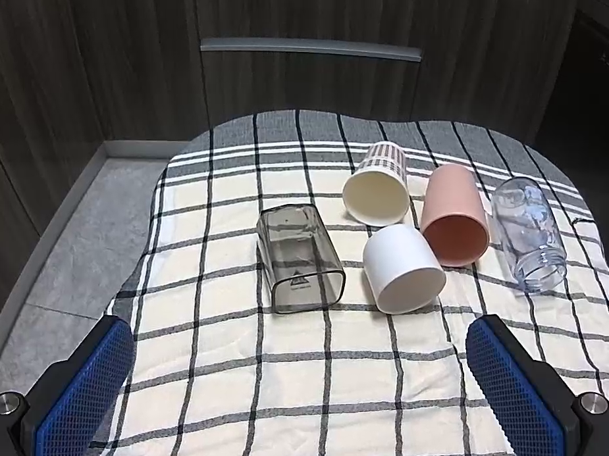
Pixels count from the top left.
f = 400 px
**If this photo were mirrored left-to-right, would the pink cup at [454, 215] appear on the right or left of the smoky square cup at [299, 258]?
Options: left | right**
left

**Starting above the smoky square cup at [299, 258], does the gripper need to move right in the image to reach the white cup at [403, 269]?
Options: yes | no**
yes

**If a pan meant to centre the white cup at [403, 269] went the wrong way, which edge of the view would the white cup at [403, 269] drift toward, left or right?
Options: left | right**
right

